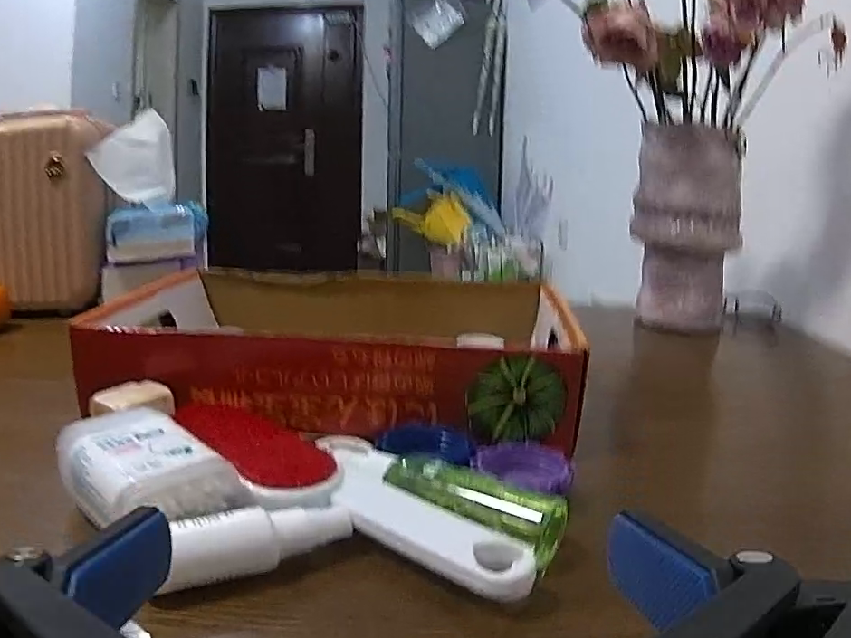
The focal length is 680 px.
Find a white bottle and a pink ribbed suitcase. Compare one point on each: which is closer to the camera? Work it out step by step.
White bottle: pixel (246, 541), depth ≈ 26.2 cm
Pink ribbed suitcase: pixel (20, 174), depth ≈ 67.4 cm
Compare the depths: 26.2 < 67.4
Answer: white bottle
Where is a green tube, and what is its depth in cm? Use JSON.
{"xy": [533, 517], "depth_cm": 27.5}
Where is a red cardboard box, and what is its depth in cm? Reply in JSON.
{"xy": [322, 353], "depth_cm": 38.8}
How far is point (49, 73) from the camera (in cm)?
253.3
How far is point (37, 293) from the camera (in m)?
0.71
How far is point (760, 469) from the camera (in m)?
0.38
